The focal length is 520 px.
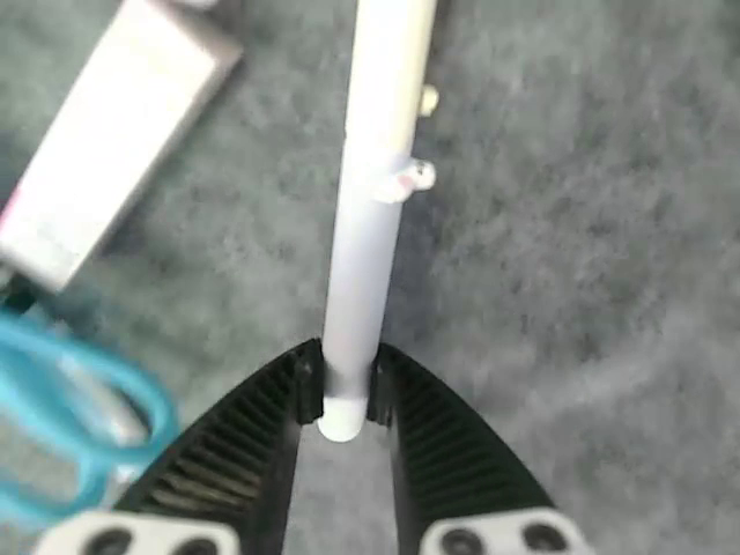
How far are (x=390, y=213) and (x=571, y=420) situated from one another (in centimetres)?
7.8

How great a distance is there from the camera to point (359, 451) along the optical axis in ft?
0.470

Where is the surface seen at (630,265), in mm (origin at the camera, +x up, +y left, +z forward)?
(3, -54, 113)

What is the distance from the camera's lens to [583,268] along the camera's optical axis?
0.374ft

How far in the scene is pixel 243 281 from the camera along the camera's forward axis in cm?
11.9

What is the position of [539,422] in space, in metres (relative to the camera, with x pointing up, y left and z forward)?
(-0.038, -0.041, 0.136)

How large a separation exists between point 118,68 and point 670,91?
0.313 feet

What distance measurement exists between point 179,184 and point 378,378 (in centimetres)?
6.0

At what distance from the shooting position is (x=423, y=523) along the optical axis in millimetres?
80

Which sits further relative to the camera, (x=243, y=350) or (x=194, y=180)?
(x=243, y=350)

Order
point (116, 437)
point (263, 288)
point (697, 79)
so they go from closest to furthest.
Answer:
point (697, 79) → point (263, 288) → point (116, 437)

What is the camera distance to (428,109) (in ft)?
0.311

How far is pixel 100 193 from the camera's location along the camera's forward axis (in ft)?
0.309

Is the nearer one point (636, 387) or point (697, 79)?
point (697, 79)

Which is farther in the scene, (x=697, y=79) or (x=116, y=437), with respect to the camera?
(x=116, y=437)

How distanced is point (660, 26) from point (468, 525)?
0.089 m

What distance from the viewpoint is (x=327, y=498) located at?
153 mm

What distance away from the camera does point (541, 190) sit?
0.106 m

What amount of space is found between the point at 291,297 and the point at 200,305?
0.072 ft

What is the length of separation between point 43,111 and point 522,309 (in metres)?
0.107

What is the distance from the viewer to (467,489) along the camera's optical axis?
0.086m

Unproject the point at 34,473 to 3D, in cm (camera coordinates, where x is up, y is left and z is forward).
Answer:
(-5.8, 10.3, 15.4)

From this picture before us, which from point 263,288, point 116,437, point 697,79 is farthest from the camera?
point 116,437
